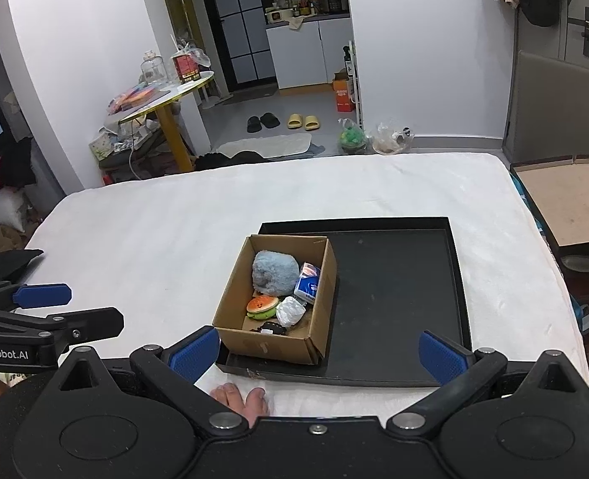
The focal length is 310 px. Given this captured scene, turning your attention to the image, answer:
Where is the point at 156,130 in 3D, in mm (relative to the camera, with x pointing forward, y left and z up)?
(1645, 818, 641)

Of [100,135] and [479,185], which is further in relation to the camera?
[100,135]

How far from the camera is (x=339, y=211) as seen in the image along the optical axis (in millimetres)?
749

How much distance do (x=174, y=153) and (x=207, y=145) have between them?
75.7cm

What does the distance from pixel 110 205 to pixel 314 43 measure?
7.558 feet

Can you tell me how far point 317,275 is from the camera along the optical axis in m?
0.56

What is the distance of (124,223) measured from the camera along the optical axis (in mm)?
944

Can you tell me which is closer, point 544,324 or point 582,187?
point 544,324

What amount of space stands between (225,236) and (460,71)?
5.112 ft

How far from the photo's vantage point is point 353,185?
819 mm

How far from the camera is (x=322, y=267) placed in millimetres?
497

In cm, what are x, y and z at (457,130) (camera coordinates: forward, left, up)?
(164.8, -98.1, 68.1)

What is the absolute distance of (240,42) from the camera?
2956mm

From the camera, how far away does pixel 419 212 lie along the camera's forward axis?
69.0 centimetres

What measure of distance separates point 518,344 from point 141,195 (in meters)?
1.19

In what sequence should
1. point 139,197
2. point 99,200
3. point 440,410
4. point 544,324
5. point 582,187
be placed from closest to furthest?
point 440,410 < point 544,324 < point 582,187 < point 139,197 < point 99,200

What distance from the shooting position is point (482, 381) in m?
0.07

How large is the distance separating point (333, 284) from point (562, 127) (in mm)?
920

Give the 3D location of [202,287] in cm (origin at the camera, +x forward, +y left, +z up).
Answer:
(66.0, 20.2, -10.2)

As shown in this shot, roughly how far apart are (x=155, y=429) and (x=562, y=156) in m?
1.09

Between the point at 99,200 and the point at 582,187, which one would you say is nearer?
the point at 582,187

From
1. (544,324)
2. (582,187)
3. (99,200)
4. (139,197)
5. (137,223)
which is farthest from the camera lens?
(99,200)

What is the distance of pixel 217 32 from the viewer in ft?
9.42
